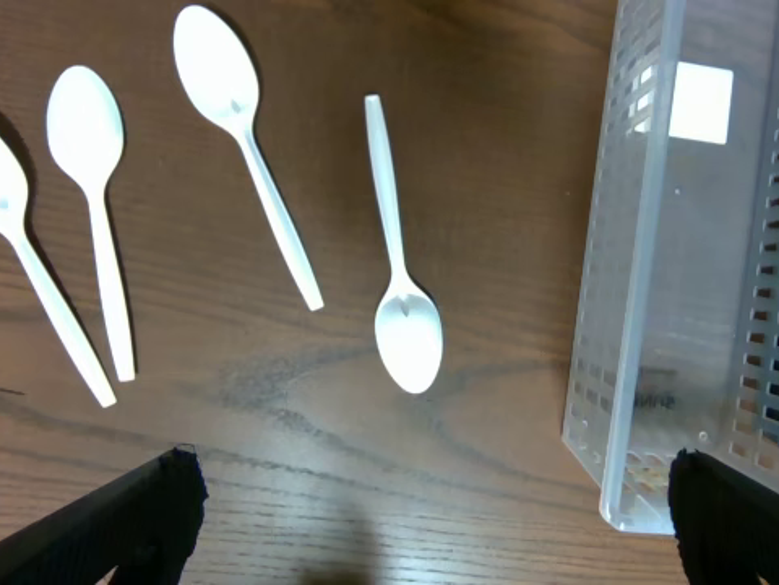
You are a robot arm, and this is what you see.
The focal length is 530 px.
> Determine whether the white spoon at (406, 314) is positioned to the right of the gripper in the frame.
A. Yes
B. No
B.
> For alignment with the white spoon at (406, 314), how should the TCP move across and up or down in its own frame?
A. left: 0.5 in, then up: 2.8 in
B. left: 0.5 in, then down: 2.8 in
B.
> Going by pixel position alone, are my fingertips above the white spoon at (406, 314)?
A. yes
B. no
B.
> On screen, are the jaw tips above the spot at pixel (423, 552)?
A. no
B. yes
B.
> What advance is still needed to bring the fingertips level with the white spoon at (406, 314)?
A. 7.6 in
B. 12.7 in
A.
